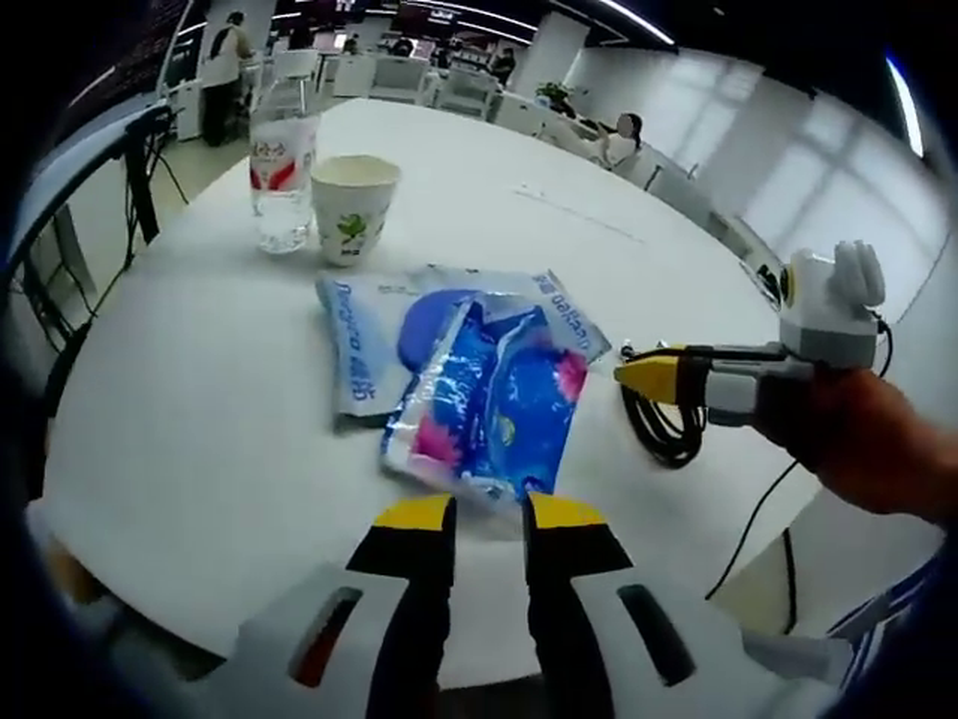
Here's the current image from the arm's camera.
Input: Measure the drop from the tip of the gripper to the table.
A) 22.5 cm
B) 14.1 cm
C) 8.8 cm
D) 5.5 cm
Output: D
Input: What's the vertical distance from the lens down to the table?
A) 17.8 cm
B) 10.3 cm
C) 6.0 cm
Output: A
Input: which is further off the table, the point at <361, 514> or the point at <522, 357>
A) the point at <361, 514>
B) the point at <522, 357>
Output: B
